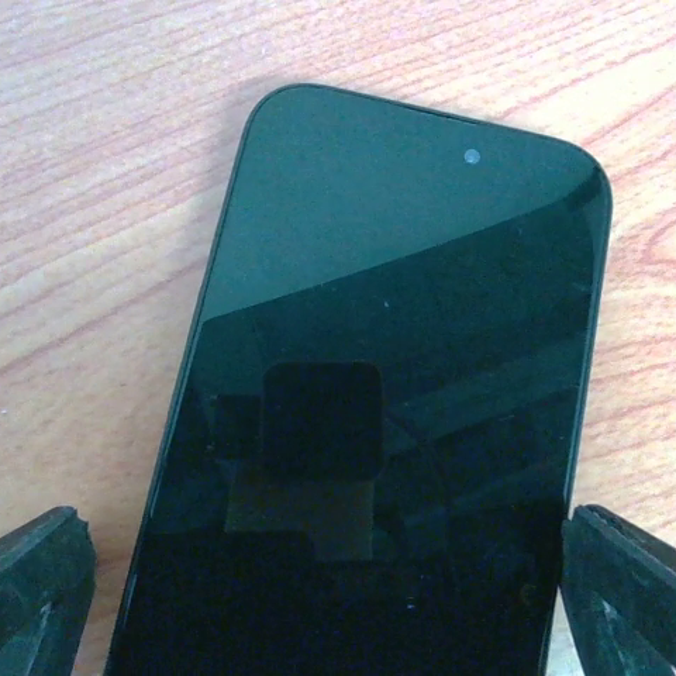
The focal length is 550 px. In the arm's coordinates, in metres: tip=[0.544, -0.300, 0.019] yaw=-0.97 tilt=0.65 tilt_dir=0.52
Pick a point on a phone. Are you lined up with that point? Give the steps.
Phone: at (358, 503)
Going straight down, the gripper lands at: (325, 540)
Gap right in the picture ≈ 0.007 m
Gap up in the picture ≈ 0.006 m
Picture right, in the arm's axes = (cos(yaw), sin(yaw)) = (cos(-0.97), sin(-0.97)) = (0.565, -0.825)
Picture up, in the arm's axes = (-sin(yaw), cos(yaw)) = (0.825, 0.565)
Move = gap right * picture right + gap up * picture up = 0.007 * (0.565, -0.825) + 0.006 * (0.825, 0.565) = (0.009, -0.002) m
Goal = tip + move = (0.544, -0.300) + (0.009, -0.002) = (0.553, -0.302) m
Distance to move = sqrt(0.009^2 + (-0.002)^2) = 0.009 m
Lined up (within 0.02 m)? 0.009 < 0.02, so yes
